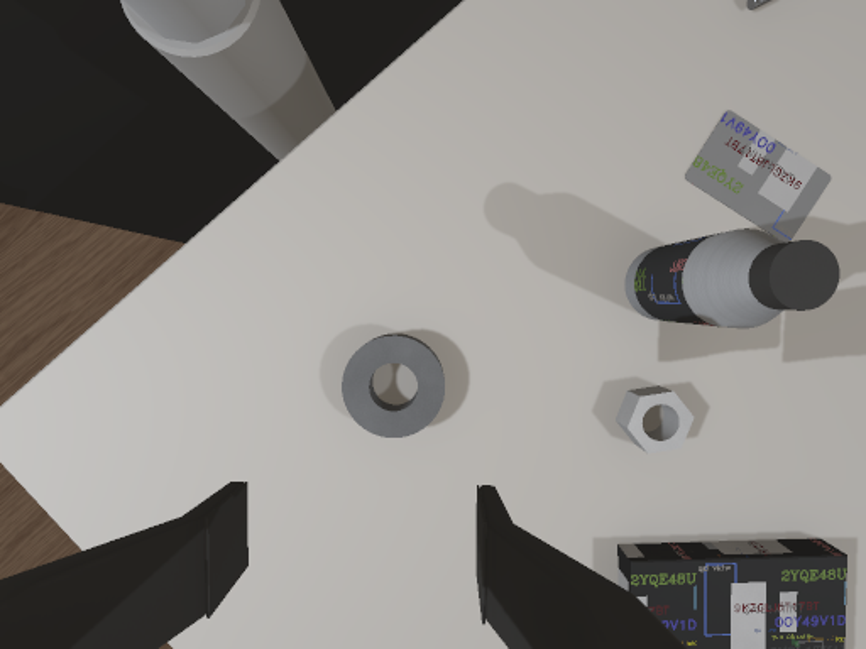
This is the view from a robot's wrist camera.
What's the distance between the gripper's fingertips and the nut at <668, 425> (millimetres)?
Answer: 263 millimeters
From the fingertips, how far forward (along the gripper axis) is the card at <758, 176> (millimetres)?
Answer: 203 millimeters
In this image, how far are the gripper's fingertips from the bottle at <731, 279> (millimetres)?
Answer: 200 millimeters
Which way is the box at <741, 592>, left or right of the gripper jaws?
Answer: right
